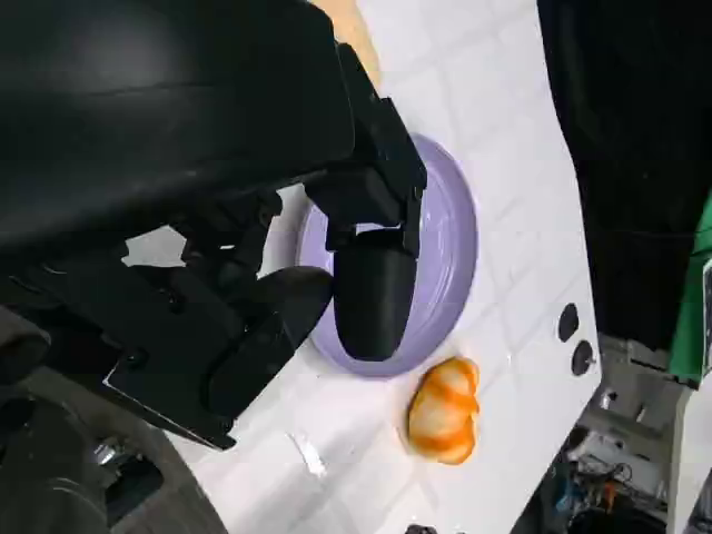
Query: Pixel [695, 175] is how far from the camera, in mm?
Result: ~705 millimeters
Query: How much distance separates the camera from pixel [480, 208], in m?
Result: ~0.455 meters
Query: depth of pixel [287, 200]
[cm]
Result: ~30.4 centimeters
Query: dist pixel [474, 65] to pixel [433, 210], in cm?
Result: ~15.3 centimeters
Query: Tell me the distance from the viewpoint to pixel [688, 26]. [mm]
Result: ~644 millimeters
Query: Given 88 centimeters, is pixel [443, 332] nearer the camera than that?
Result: Yep
